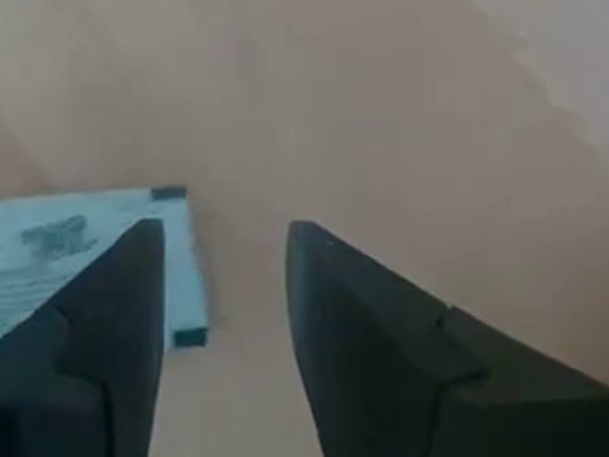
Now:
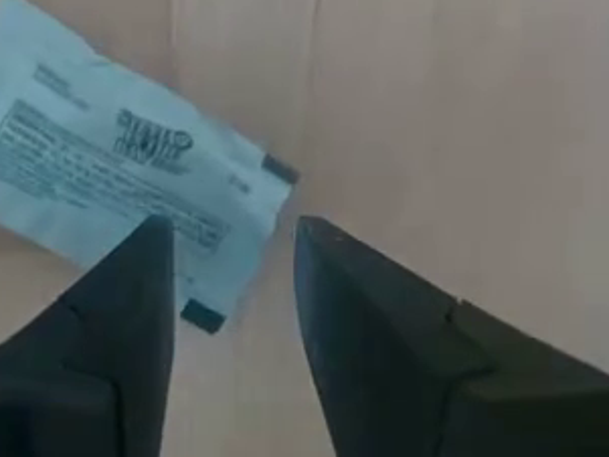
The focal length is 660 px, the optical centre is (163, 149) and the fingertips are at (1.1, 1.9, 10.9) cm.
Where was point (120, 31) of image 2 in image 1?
out of view
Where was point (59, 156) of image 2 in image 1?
out of view
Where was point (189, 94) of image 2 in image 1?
[60, 185]
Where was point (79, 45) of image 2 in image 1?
out of view
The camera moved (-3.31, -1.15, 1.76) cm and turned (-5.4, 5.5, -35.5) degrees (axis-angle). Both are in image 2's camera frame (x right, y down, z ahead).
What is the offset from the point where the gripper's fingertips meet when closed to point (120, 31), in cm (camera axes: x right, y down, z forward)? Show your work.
In image 1: out of view, so can't triangulate
Depth ≈ 10.7 cm
Right of the camera = (x - centre x) · depth / focal length = (120 - 163) · 10.7 / 660 = -0.7 cm
Down from the camera = (y - centre y) · depth / focal length = (31 - 149) · 10.7 / 660 = -1.9 cm
Offset = (right, down, depth) - fingertips = (-0.7, -1.9, 10.7) - (1.1, 1.9, 10.9) = (-1.8, -3.8, -0.2) cm
Is that point where the fingertips would close? no
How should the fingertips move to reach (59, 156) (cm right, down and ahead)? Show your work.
In image 1: out of view, so can't triangulate
Depth ≈ 11.0 cm
Right of the camera = (x - centre x) · depth / focal length = (59 - 163) · 11.0 / 660 = -1.7 cm
Down from the camera = (y - centre y) · depth / focal length = (156 - 149) · 11.0 / 660 = 0.1 cm
Offset = (right, down, depth) - fingertips = (-1.7, 0.1, 11.0) - (1.1, 1.9, 10.9) = (-2.8, -1.8, 0.1) cm
Is that point where the fingertips would close? maybe
